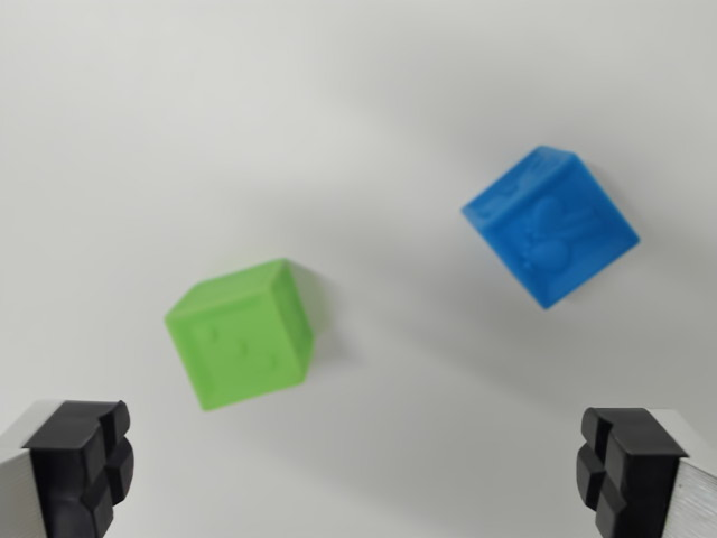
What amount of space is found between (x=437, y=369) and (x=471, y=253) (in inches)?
2.86

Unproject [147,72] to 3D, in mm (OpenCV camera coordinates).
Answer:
(-113, -102, 293)

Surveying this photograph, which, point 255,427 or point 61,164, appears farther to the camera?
point 255,427

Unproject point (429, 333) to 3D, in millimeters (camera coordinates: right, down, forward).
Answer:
(36, 36, 331)

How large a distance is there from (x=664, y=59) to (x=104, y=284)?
1.062 feet

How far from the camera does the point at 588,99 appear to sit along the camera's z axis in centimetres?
29.8

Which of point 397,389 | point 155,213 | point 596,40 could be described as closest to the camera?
point 596,40

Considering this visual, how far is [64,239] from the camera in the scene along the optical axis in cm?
31.5

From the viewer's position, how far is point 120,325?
1.079ft

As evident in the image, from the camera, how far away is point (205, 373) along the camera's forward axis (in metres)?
0.277

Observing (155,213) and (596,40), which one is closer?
(596,40)

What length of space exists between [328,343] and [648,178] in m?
0.199

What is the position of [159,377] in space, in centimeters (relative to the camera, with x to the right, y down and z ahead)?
(-12.3, 6.3, 33.8)

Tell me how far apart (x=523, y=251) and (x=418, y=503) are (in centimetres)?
18.8

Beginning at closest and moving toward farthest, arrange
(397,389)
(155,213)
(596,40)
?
(596,40)
(155,213)
(397,389)

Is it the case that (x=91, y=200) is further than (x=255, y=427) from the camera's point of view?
No

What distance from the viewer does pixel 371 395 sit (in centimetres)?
34.2

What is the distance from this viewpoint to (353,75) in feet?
0.965

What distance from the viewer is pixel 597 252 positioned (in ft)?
0.875

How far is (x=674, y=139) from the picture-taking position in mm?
303

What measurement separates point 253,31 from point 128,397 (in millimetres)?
220

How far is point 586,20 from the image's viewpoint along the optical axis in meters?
0.288

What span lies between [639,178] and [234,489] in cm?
30.1
